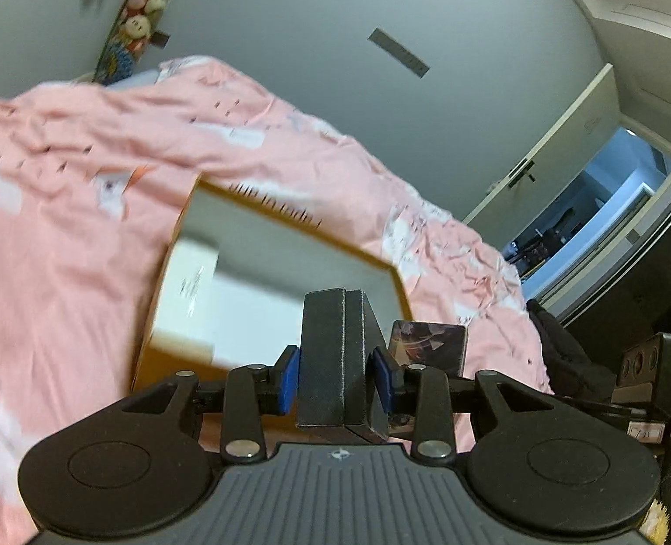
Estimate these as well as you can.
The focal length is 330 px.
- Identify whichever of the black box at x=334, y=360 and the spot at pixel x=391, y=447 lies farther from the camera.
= black box at x=334, y=360
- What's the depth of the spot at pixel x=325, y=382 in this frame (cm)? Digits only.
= 13.1
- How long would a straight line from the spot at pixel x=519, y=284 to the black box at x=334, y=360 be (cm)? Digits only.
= 130.1
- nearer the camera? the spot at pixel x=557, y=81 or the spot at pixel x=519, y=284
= spot at pixel x=519, y=284
